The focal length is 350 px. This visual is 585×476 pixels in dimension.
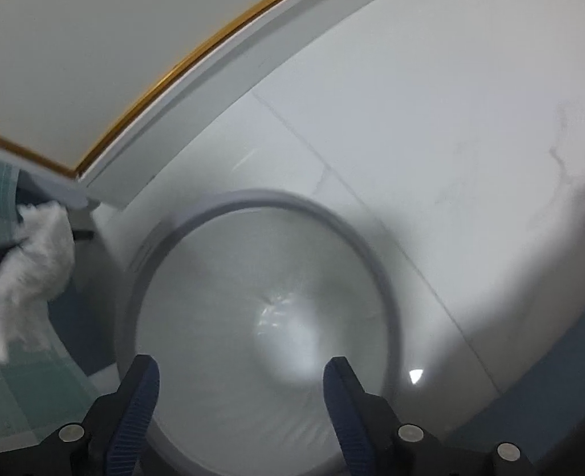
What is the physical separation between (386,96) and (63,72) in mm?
432

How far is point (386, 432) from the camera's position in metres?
0.079

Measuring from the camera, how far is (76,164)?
434 millimetres

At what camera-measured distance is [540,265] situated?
0.367m

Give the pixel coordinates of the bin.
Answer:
(262, 333)

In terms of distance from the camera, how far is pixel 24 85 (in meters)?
0.289

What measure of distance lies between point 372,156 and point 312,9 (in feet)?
0.825

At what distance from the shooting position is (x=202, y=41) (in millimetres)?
412

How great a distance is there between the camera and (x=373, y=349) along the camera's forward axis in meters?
0.198

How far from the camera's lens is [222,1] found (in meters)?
0.376

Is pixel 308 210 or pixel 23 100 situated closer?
pixel 308 210

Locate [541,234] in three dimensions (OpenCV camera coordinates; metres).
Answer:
(0.327, -0.013, 0.374)

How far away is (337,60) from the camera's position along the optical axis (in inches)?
20.12

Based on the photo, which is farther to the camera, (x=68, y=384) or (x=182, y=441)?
(x=68, y=384)

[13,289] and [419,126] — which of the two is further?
[419,126]

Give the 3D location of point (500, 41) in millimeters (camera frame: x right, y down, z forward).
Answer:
(355, -327, 440)

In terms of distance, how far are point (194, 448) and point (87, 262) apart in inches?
18.79

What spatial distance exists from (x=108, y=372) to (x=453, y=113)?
1.790 feet
